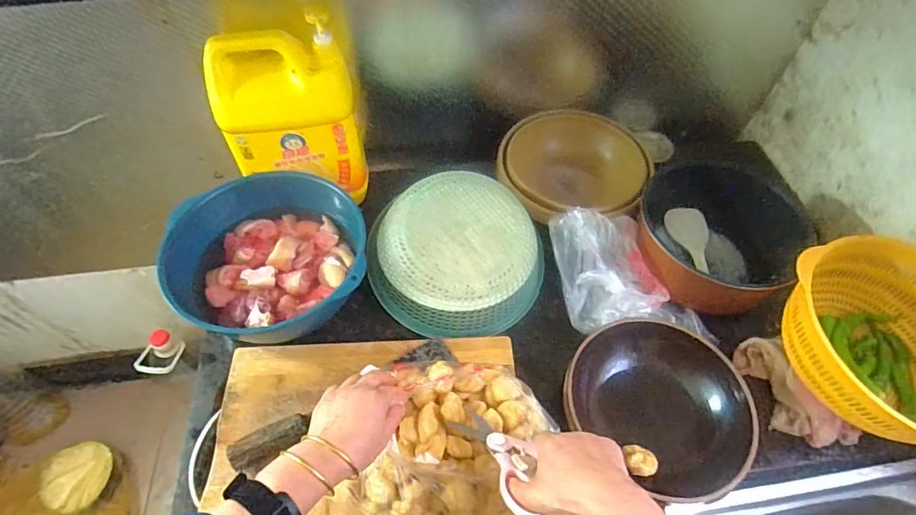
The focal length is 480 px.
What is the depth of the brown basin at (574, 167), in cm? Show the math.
Edge pixels: (495, 167), (654, 167)
Actual size ~ 26.3 cm
Size in pixels = 654 - 495 = 159 px
Depth = focal length * actual size / size in pixels = 480 * 26.3 / 159 = 79.4 cm
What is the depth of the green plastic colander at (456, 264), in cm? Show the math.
Edge pixels: (367, 257), (544, 257)
Actual size ~ 25.6 cm
Size in pixels = 544 - 367 = 177 px
Depth = focal length * actual size / size in pixels = 480 * 25.6 / 177 = 69.4 cm
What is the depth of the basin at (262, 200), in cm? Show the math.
Edge pixels: (155, 262), (367, 263)
Actual size ~ 29.6 cm
Size in pixels = sqrt((367 - 155)**2 + (263 - 262)**2) = 212 px
Depth = focal length * actual size / size in pixels = 480 * 29.6 / 212 = 67.0 cm
